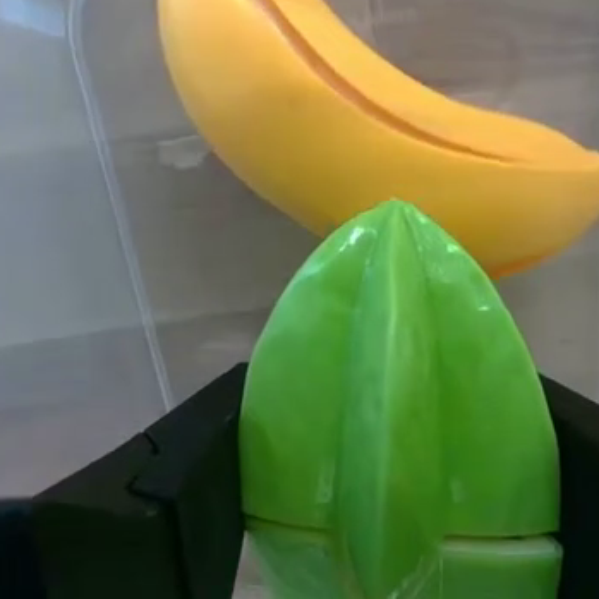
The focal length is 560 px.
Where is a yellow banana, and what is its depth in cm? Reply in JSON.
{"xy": [369, 119], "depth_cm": 9.1}
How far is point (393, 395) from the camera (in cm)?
7.5
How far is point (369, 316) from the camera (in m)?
0.080
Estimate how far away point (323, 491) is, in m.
0.080
